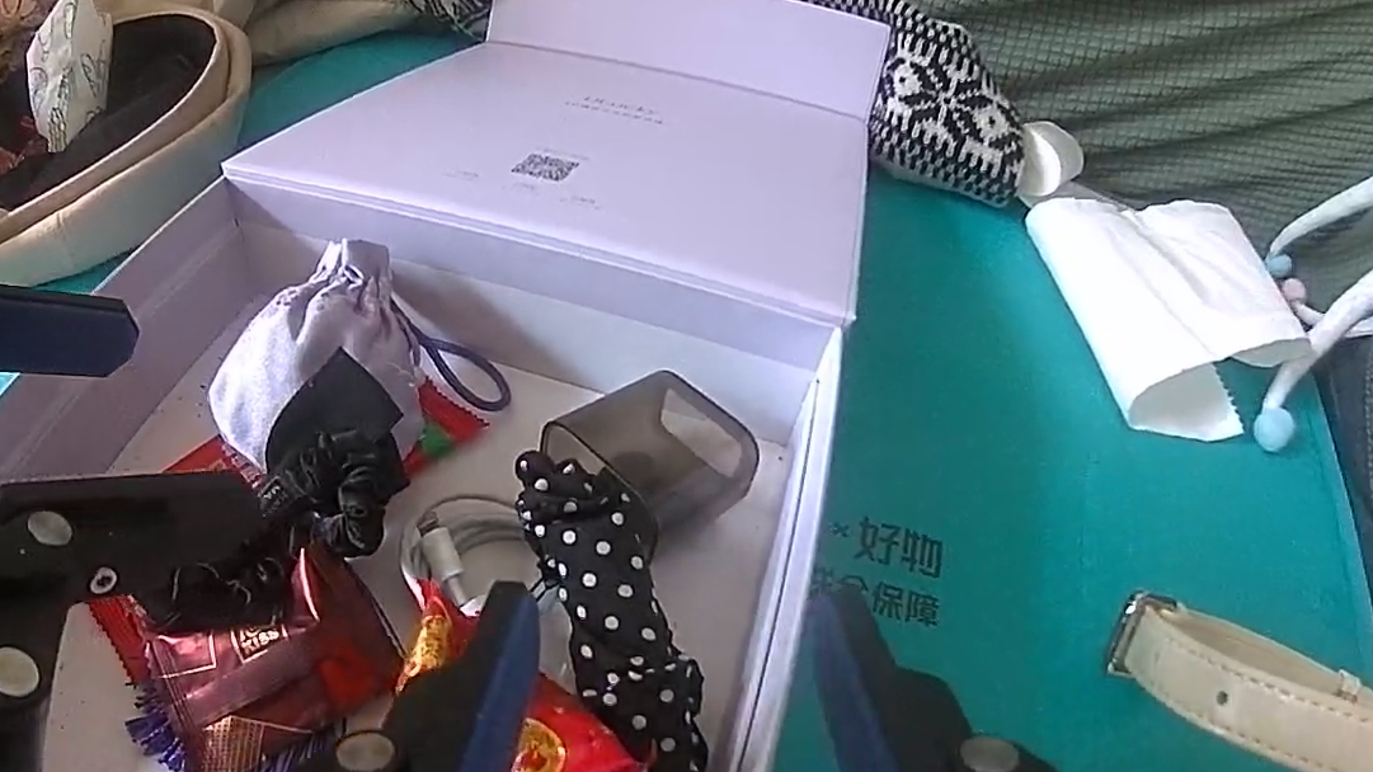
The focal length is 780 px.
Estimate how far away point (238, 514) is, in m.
0.131
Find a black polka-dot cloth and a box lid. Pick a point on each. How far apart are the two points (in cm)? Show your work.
Black polka-dot cloth: pixel (589, 530), depth ~ 18.5 cm
Box lid: pixel (653, 123), depth ~ 31.8 cm
Offset in the image plane ~ 14.9 cm
Depth offset = 31.8 - 18.5 = 13.3 cm
Distance = sqrt(offset in the image plane**2 + depth offset**2) = sqrt(14.9**2 + 13.3**2) = 20.0 cm
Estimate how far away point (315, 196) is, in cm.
23.6
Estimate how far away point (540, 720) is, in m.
0.148
